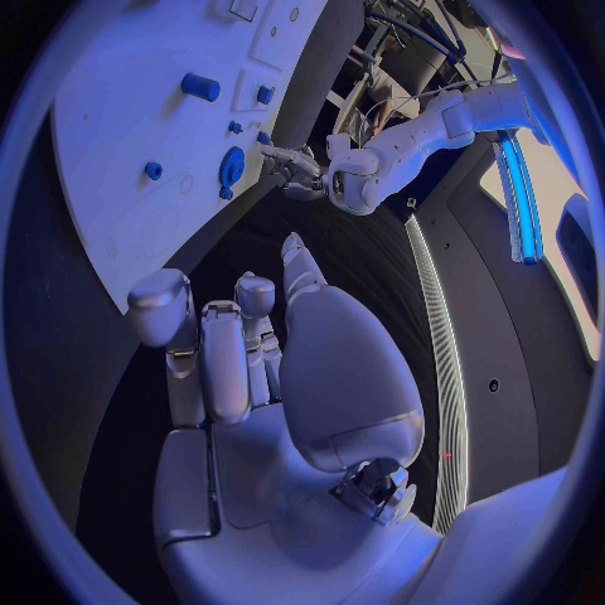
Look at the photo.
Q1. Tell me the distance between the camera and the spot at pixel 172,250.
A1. It's 0.21 m away.

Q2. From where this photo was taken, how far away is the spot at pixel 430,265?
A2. It's about 1.75 m away.

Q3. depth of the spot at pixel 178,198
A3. Maybe 0.18 m.

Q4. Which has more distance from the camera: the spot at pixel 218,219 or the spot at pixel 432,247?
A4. That would be the spot at pixel 432,247.

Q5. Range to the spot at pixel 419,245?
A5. Depth: 2.09 m.

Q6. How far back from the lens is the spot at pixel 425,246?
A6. Roughly 1.98 m.

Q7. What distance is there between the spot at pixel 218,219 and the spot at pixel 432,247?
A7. My estimate is 2.56 m.

